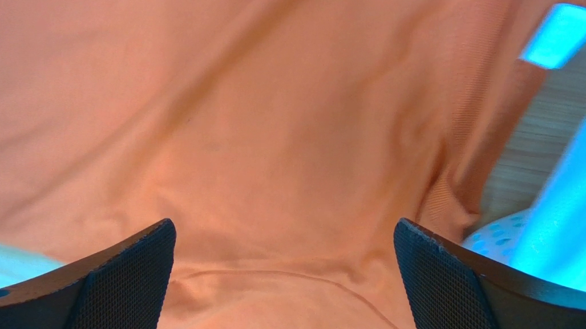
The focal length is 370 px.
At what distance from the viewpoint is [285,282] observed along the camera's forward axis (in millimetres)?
255

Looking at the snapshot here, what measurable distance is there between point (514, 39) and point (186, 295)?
26.7 centimetres

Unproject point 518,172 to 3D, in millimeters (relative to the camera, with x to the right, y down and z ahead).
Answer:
(130, 5, 211)

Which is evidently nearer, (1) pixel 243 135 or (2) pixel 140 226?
(1) pixel 243 135

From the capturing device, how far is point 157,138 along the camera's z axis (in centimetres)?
24.3

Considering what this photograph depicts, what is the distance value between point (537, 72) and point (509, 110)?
0.023 metres

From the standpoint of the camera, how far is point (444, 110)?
0.209m

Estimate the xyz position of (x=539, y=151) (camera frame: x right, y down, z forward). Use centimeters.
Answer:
(13.8, -0.7, 20.7)

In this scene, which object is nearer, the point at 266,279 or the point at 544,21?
the point at 544,21

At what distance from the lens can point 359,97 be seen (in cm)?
21.5

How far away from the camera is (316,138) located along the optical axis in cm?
22.5

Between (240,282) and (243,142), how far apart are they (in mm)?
103

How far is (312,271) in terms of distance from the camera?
24.9 cm

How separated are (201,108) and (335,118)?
0.276ft

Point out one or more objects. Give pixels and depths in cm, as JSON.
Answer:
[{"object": "orange cloth", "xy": [270, 146], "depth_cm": 23.1}]

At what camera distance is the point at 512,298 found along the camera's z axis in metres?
0.070

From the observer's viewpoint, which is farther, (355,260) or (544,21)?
(355,260)

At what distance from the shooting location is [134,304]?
0.105m
